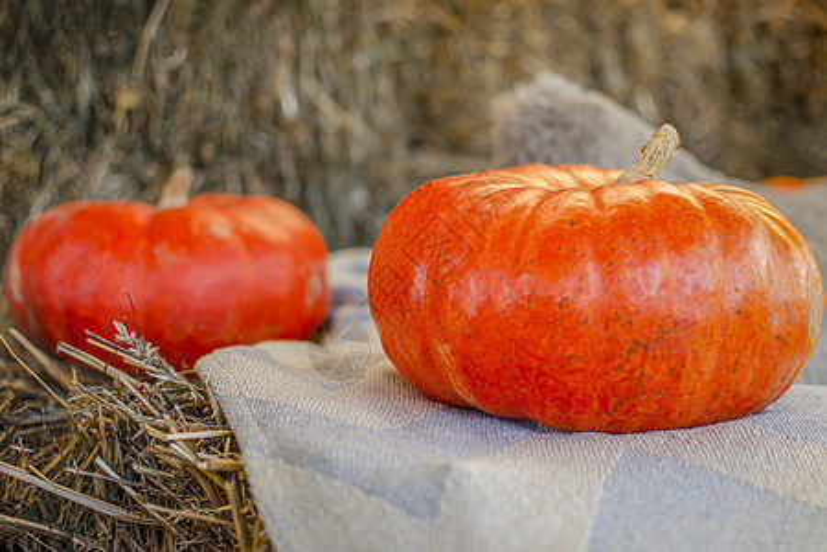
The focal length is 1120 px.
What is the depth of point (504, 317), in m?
0.696
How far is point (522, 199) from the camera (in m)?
0.733
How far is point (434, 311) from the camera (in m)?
0.722
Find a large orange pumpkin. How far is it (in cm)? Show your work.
Pixel: (171, 271)
Endpoints: (6, 275), (322, 271)
Size in pixels = √((322 - 6)² + (275 - 271)²) = 316 px
True size ≈ 26.7 cm
Depth = focal length × true size / size in pixels = 1120 × 26.7 / 316 = 94.6 cm
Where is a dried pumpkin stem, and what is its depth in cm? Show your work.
Pixel: (653, 157)
Endpoints: (620, 183), (677, 131)
Size in pixels = √((677 - 620)² + (183 - 131)²) = 77 px
True size ≈ 5.2 cm
Depth = focal length × true size / size in pixels = 1120 × 5.2 / 77 = 75.6 cm
